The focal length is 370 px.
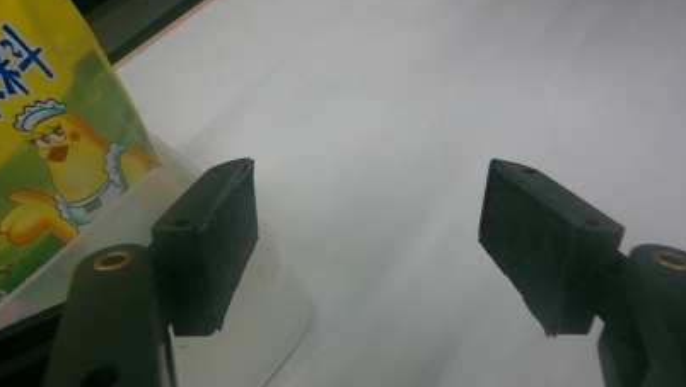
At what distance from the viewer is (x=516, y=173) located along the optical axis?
0.097 meters

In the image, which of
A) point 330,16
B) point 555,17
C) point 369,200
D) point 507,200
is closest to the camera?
point 507,200

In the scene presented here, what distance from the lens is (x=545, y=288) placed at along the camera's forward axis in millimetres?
82

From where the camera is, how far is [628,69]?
212 millimetres

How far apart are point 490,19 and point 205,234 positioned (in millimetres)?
278

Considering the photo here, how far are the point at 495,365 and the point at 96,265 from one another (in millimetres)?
138

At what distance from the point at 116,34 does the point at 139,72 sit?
1459 millimetres

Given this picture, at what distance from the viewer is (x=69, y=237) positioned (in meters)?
0.159

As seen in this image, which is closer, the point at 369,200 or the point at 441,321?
the point at 441,321

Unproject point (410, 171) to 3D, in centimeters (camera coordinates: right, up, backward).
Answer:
(3.8, 1.2, -20.9)

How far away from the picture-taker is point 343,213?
20.3 centimetres

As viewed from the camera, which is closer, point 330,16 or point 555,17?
point 555,17

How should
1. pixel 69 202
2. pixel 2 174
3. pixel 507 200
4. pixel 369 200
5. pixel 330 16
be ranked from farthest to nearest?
pixel 330 16 → pixel 369 200 → pixel 69 202 → pixel 2 174 → pixel 507 200

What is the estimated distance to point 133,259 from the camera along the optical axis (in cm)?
7.2

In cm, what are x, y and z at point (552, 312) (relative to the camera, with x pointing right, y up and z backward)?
(4.6, -2.6, -8.0)

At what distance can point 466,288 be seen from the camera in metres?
0.162

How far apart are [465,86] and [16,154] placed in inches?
9.05

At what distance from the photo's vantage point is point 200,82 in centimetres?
32.9

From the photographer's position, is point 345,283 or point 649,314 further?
point 345,283

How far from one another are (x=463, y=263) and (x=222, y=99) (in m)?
0.230

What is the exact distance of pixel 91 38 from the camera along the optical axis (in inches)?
6.00

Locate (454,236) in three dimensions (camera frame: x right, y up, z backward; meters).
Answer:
(0.054, -0.021, -0.178)

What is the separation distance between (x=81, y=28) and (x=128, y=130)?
0.148ft
